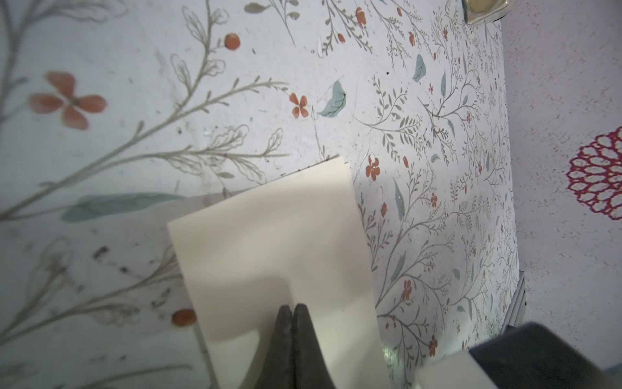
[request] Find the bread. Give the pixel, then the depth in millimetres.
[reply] no bread visible
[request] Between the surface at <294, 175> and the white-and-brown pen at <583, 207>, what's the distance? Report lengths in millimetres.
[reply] can't see any white-and-brown pen
[request] Which sits closer to the camera, the surface at <132, 25> or the surface at <522, 121>, in this frame?
[reply] the surface at <132, 25>
